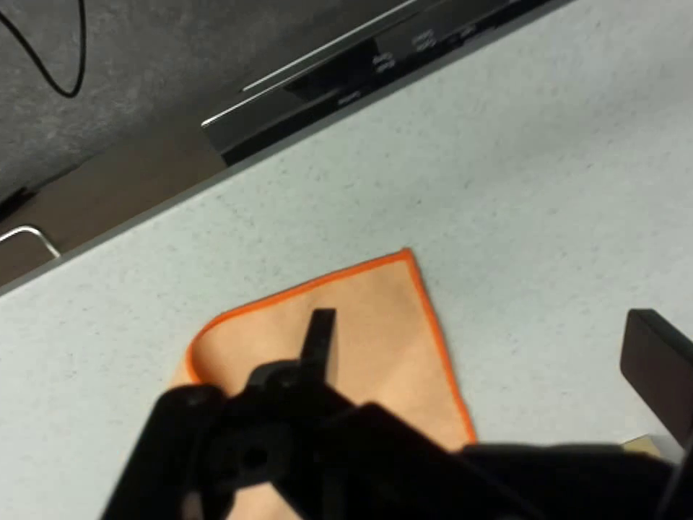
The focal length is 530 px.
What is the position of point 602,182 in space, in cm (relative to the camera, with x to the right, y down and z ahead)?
(16.7, -5.1, 33.7)

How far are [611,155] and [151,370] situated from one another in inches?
13.67

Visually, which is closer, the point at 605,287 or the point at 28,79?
the point at 605,287

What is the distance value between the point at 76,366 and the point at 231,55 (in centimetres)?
92.7

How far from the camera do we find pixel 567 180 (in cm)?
33.5

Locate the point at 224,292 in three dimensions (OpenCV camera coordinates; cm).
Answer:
(-8.2, 2.2, 36.4)

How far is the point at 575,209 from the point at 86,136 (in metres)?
1.148

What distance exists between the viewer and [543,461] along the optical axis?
9.1 cm

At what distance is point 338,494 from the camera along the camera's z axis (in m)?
0.098

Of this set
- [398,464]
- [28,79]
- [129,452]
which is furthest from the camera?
[28,79]

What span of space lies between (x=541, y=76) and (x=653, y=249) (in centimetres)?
15.7

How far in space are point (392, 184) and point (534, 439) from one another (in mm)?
274

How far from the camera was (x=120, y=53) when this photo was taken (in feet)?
3.698

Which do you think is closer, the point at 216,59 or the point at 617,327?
the point at 617,327

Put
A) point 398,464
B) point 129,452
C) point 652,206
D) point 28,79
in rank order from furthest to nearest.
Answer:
point 28,79 → point 129,452 → point 652,206 → point 398,464

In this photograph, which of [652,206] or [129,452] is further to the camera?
[129,452]

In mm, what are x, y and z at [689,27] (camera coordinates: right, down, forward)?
(195, -132, 291)

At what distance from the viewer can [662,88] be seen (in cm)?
30.8

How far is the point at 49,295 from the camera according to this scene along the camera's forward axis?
357mm

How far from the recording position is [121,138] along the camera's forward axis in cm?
121.6

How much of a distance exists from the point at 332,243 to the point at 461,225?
86mm

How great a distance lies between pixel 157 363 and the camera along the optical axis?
0.389 metres

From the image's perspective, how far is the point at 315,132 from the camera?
31.6 centimetres
